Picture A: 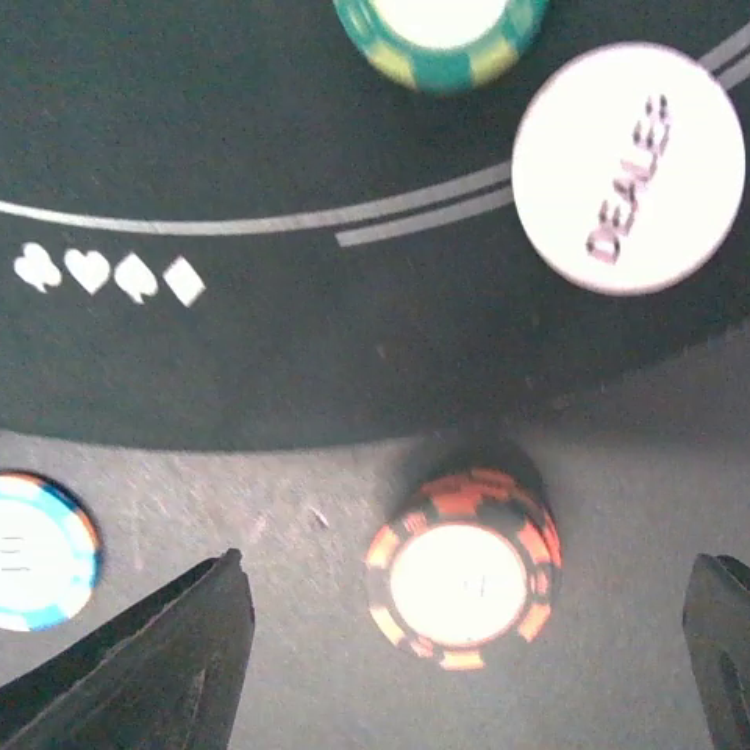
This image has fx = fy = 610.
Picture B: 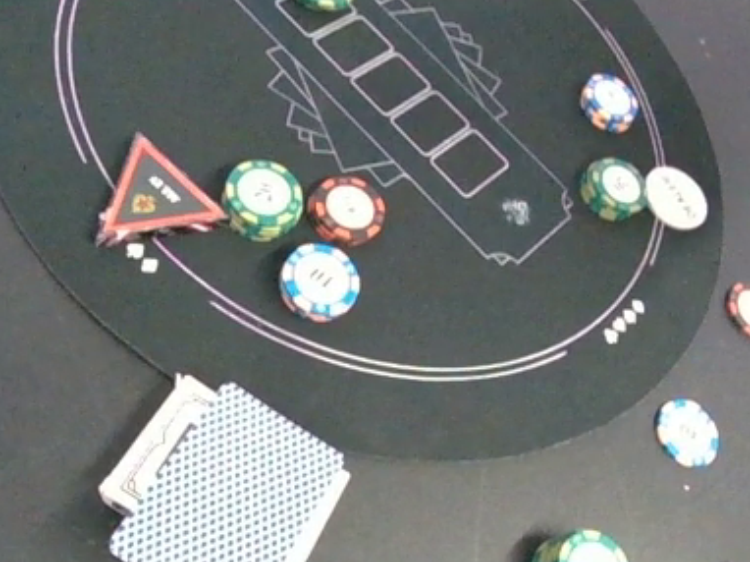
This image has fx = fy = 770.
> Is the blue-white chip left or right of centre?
right
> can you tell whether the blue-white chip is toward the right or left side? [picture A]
left
